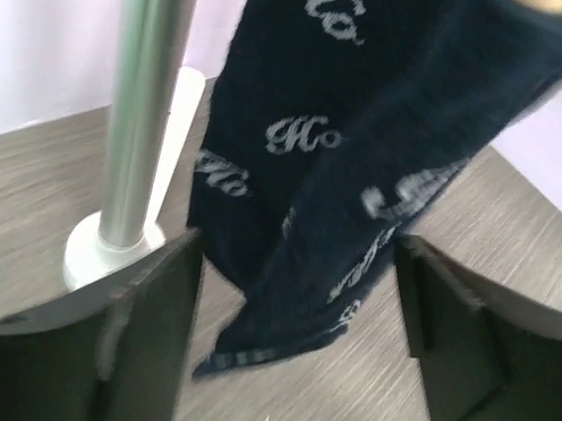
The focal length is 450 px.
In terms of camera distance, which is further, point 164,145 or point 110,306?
point 164,145

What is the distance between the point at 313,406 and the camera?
28.8cm

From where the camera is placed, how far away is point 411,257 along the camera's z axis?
12.9cm

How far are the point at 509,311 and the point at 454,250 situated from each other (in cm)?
35.0

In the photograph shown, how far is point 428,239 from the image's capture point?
0.405 metres

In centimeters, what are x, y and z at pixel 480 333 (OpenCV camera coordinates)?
(3.8, 2.3, 8.3)

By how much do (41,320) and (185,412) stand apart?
21.1 centimetres

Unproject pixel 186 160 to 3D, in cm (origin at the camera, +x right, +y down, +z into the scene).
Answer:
(-7.6, -4.1, 36.3)

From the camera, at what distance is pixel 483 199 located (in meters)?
0.466

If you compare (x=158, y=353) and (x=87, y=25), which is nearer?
(x=158, y=353)

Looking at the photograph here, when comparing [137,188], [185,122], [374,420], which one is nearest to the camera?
[137,188]

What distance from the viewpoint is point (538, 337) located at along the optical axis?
63mm

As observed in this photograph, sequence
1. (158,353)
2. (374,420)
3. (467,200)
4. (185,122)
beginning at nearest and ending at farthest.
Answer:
(158,353) < (374,420) < (185,122) < (467,200)

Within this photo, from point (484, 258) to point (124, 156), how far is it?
346mm

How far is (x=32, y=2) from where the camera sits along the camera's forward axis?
26.5 cm

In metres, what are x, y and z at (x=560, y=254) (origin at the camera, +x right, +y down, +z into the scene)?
(0.299, 0.047, 0.457)

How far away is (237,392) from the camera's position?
278mm

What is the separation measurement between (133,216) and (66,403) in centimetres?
18.2

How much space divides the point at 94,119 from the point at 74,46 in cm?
6.5

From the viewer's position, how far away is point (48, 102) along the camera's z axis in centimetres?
33.0

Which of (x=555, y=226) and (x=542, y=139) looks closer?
(x=555, y=226)

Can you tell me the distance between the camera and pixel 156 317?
0.108 meters
